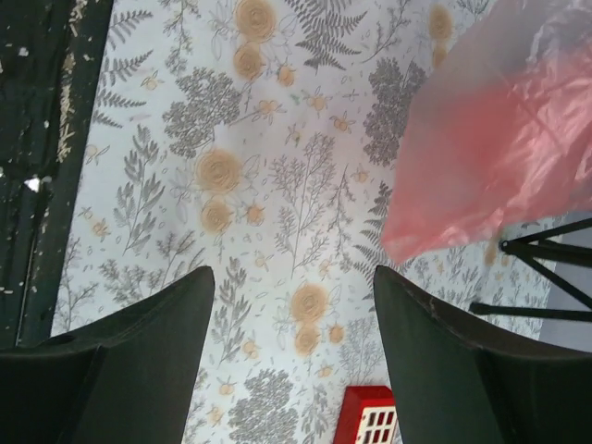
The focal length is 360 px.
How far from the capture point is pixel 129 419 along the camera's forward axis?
76 mm

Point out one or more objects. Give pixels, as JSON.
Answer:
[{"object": "bag", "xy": [499, 157]}]

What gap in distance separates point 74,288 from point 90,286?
1.1 centimetres

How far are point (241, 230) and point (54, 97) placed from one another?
0.187 m

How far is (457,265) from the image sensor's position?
0.499 meters

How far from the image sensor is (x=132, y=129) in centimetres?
30.1

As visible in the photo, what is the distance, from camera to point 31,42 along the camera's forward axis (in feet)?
0.879

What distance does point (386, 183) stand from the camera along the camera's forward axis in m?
0.426

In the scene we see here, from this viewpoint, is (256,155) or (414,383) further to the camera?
(256,155)

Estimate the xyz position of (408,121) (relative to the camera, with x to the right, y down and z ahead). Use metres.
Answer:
(0.125, -0.116, 0.404)

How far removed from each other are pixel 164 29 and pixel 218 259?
0.206 meters

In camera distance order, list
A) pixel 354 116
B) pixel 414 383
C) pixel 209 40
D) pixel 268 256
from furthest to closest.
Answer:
pixel 354 116 > pixel 268 256 > pixel 209 40 > pixel 414 383

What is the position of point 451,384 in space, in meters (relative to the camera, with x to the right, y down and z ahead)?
(0.033, 0.033, 0.076)

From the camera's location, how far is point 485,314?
50.5cm

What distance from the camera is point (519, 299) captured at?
0.575m

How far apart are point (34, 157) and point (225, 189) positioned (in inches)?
5.95

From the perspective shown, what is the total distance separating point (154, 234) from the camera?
12.56 inches

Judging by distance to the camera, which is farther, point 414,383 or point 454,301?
point 454,301
